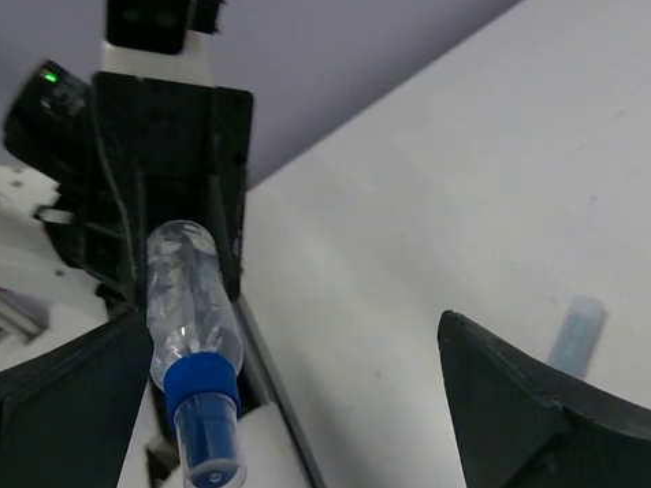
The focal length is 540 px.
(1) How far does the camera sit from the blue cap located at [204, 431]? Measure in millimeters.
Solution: That's 144 millimeters.
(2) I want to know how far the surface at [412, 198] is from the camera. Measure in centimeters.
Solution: 60.3 centimeters from the camera.
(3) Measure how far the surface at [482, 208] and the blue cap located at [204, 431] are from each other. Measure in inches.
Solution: I'd say 17.9 inches.
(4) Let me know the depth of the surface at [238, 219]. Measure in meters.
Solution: It's about 0.253 meters away.
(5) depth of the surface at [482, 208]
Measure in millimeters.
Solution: Looks like 547 millimeters.
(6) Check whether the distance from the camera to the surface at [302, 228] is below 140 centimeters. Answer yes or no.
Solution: yes
